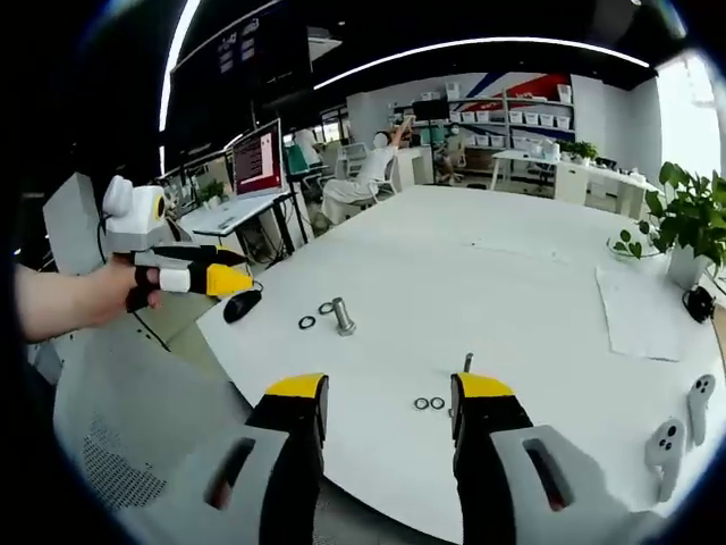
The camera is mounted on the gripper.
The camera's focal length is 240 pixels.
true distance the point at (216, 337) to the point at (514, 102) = 5910 mm
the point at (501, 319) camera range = 361 mm
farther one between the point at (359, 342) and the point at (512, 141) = the point at (512, 141)
